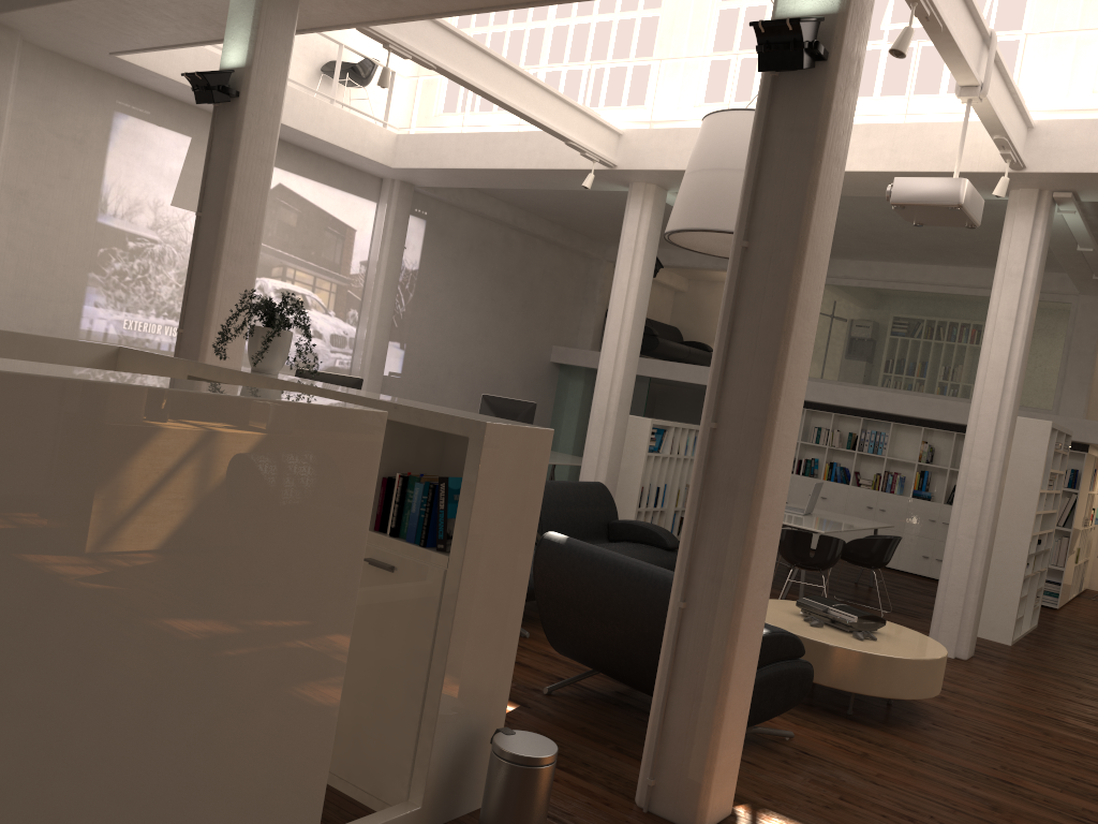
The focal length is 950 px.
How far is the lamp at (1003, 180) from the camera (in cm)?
906.5
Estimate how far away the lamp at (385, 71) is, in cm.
890.9
